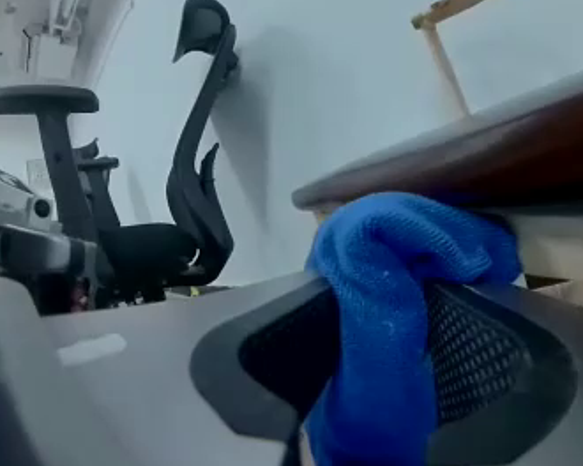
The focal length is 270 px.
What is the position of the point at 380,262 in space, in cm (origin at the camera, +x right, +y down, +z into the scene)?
(2.9, 1.1, 8.9)

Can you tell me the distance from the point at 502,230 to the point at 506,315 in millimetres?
35

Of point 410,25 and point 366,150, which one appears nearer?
point 410,25

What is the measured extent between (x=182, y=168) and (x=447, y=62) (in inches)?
24.63

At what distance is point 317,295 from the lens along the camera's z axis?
0.089m

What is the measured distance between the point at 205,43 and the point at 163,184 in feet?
3.184

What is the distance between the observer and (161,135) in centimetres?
150.9

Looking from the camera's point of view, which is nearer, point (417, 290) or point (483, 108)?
point (417, 290)

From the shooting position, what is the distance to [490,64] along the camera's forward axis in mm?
374

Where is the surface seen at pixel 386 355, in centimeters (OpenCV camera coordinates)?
(3.2, 4.7, 9.8)

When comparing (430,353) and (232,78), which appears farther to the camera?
(232,78)

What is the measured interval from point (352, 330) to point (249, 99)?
0.972 meters

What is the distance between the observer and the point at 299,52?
707 mm

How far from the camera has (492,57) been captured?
1.198 ft

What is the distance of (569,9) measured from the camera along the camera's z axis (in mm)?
204

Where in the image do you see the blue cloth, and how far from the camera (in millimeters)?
(389, 318), 93 millimeters

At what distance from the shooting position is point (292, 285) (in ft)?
0.315

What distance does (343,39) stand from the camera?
595mm
